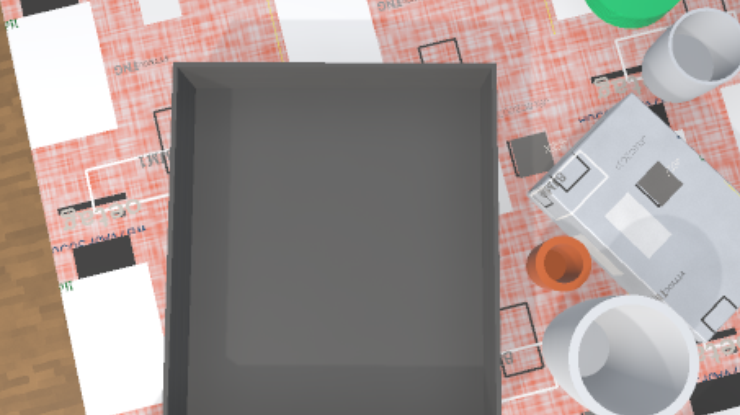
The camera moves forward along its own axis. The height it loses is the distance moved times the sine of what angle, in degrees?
Approx. 83°.
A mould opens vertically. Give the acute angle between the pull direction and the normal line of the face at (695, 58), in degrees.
Approx. 0°.
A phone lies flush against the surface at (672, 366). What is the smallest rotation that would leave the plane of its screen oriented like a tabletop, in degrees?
Approx. 88°.
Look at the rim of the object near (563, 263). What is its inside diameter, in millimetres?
Approx. 23 millimetres.
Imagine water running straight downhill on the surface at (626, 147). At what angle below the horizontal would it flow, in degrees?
Approx. 0°.
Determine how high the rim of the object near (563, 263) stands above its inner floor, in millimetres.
Approx. 32 millimetres.
